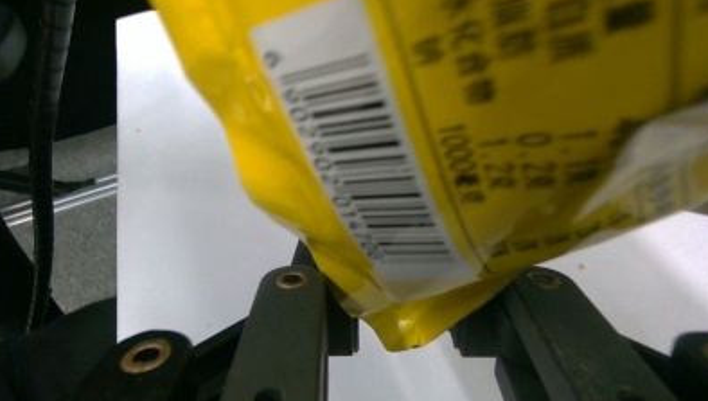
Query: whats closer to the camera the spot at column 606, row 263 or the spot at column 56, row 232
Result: The closer one is the spot at column 606, row 263.
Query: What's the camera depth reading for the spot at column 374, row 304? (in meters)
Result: Somewhere near 0.071 m.
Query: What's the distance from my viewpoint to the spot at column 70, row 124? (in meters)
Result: Roughly 1.136 m.
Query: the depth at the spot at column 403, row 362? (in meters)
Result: Around 0.143 m.
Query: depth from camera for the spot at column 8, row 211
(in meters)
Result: It's about 1.142 m away.
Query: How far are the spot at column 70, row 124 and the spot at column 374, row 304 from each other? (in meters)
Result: Best guess: 1.362 m.
